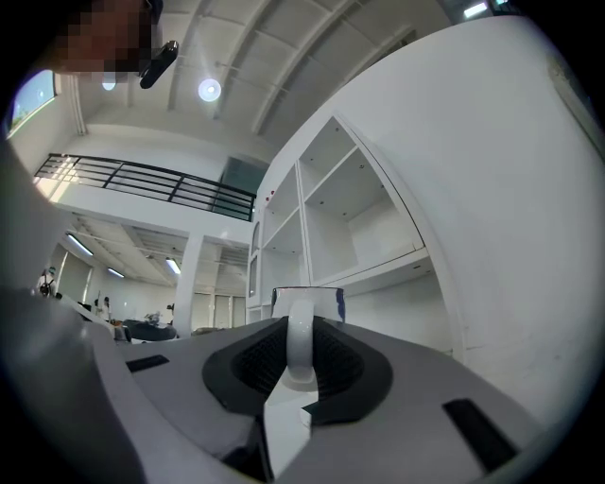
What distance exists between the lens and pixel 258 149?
3785 mm

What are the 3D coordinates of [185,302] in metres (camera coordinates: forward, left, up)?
(1.449, 1.493, -0.731)

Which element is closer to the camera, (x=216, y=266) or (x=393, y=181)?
(x=393, y=181)

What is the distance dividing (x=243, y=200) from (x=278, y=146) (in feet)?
10.074

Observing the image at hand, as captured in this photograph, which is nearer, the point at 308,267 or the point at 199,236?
the point at 308,267

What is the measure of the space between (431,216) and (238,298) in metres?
7.800

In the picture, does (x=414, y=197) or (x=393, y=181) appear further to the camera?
(x=414, y=197)

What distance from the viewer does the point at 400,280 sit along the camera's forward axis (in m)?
0.344

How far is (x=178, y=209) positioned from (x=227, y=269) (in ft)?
7.269

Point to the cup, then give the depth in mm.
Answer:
(308, 301), 116 mm

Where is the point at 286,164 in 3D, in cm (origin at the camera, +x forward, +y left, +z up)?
(168.2, 20.8, 104.5)

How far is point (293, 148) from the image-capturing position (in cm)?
161.5

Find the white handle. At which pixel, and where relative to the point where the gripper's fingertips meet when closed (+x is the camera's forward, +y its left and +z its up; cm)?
[300, 342], offset (-1.2, -0.5, -1.9)

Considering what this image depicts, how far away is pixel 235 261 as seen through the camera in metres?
3.114

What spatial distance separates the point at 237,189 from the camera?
9.295 ft

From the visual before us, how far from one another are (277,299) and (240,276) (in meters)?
4.646

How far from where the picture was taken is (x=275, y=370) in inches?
3.07

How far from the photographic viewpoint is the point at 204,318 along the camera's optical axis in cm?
537.5

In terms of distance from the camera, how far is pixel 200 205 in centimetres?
234.2
